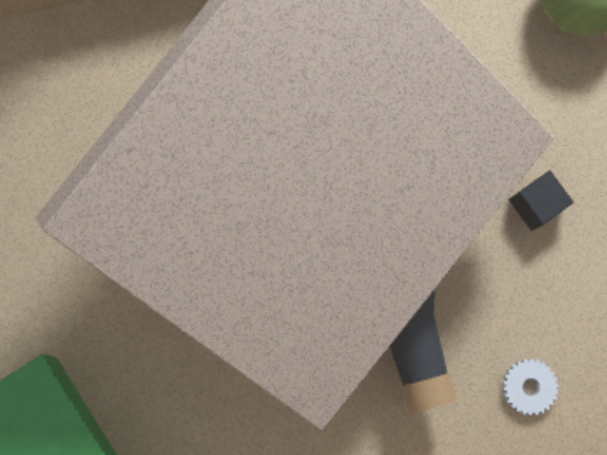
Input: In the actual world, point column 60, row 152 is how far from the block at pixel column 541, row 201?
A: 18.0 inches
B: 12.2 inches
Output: B
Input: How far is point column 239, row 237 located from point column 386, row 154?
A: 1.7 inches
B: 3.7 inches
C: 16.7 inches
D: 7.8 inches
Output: B
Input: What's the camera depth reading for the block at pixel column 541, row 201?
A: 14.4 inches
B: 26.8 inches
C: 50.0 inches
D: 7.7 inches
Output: B
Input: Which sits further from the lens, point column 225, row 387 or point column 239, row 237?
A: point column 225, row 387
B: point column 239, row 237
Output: A
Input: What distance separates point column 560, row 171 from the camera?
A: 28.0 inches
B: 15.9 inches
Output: A
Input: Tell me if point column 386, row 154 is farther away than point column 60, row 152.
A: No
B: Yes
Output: A
